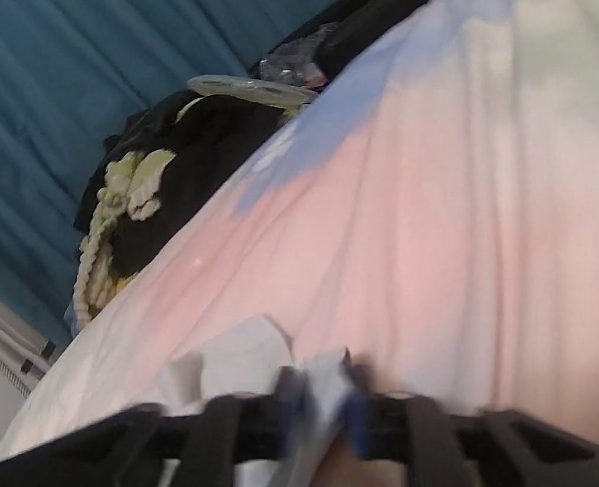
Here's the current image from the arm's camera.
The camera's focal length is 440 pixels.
**Depth of the point at x=47, y=30 from the viewer? Give it in cm. Round it. Write numbers in words.**
one hundred ten centimetres

**Which of the point at x=60, y=27 or the point at x=597, y=170 is the shorter distance from the camera?**
the point at x=597, y=170

**What's the z-distance of the point at x=523, y=1 from the camera? Give it in cm. Round it. Write numbers in words.**
twenty-nine centimetres

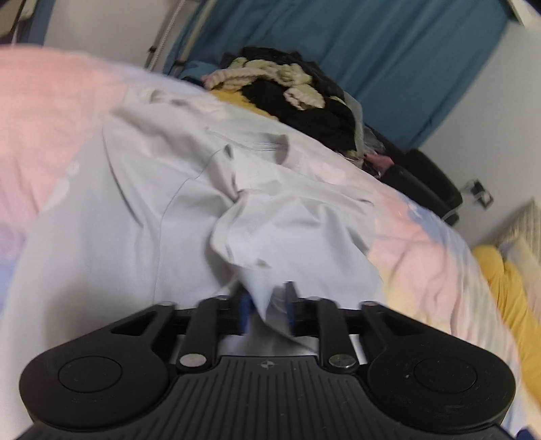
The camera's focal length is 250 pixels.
**Depth of the point at x=217, y=172 from the viewer? Give it in cm. Round it. Write numbers in words.**
eighteen centimetres

**Which of the point at x=317, y=68 or the point at x=118, y=191 is the shorter distance from the camera?**
the point at x=118, y=191

**What's the z-distance of the point at x=319, y=61 from the camera? Give it in cm. Round it. Write numbers in words.**
one hundred seventeen centimetres

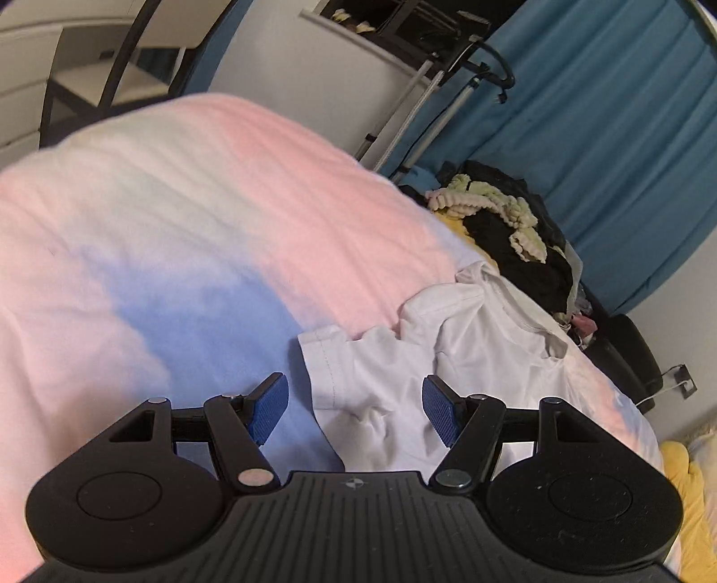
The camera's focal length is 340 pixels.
**Depth of the point at x=413, y=301 from the viewer? Give it in cm. Round it. Write numbers in words.**
thirty-two centimetres

**Which of the point at x=161, y=457 or the point at x=140, y=118 is the shorter distance from the camera?**
the point at x=161, y=457

**What's the z-distance of the point at x=507, y=493 from the camera? Give it in cm. Round it. Write numbers in words.**
five centimetres

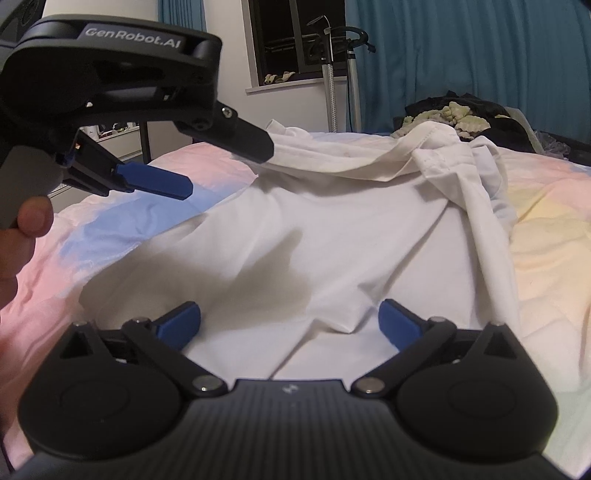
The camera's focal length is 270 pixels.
**Depth of the point at x=260, y=58 from the viewer? Give it in cm. Round it. Write numbers in words.**
one hundred sixty-one centimetres

**Which of the point at x=446, y=442 or the point at x=105, y=112 is the shorter distance from the camera?**
the point at x=446, y=442

**What's the z-distance of the point at x=245, y=256 from the camera? Give it in cm. Round it. Write numbers in words.**
eighteen centimetres

